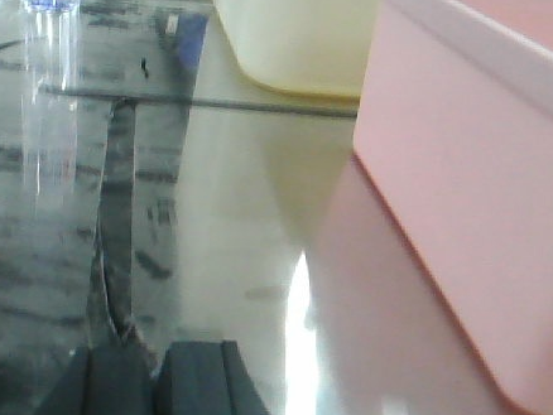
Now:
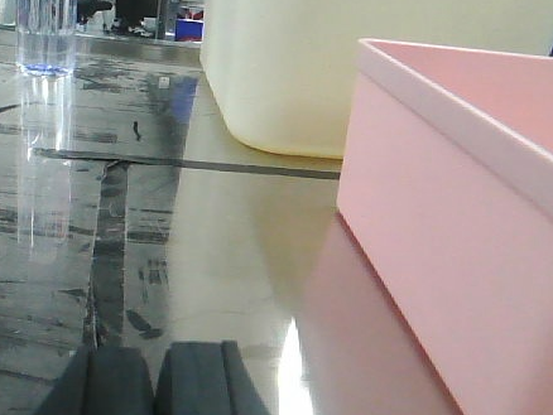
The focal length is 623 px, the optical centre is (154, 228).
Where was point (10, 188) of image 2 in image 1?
[15, 126]
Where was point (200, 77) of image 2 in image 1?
[211, 13]
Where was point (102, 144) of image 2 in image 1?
[110, 81]
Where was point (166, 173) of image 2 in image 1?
[175, 111]
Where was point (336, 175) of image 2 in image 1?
[353, 114]
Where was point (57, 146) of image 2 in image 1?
[63, 84]
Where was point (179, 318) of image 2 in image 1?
[190, 258]
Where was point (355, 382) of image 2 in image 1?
[369, 324]
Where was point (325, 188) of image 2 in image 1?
[340, 128]
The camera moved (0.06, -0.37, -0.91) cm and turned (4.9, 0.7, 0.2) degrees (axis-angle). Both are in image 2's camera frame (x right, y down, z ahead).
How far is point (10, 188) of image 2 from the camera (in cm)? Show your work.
In image 1: (15, 126)
Lens distortion: small
Without the rotation = (15, 126) rotated by (-4.9, -0.7, -0.2) degrees = (8, 180)
Parallax in y = 180 - 188 = -8 px, too small to triangulate
Depth by eye ≈ 37.9 cm
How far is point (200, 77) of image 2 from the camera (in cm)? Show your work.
In image 1: (211, 13)
Lens distortion: small
Without the rotation = (211, 13) rotated by (-4.9, -0.7, -0.2) degrees = (201, 71)
Parallax in y = 71 - 77 = -6 px, too small to triangulate
Depth by eye ≈ 72.1 cm
